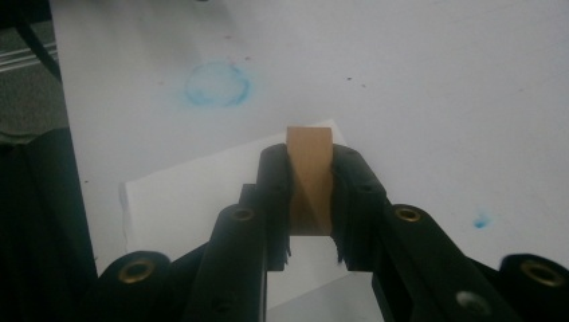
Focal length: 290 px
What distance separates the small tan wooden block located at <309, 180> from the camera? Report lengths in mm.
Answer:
Its depth is about 99 mm.
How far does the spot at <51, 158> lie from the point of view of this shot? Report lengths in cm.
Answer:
19.4 cm or so.
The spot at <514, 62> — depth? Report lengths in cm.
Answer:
Roughly 26.1 cm from the viewpoint.
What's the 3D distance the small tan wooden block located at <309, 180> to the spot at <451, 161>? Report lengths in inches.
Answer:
About 6.2 in.
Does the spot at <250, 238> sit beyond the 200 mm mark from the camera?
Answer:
No
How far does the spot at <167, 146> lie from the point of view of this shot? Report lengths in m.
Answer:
Its depth is about 0.198 m.
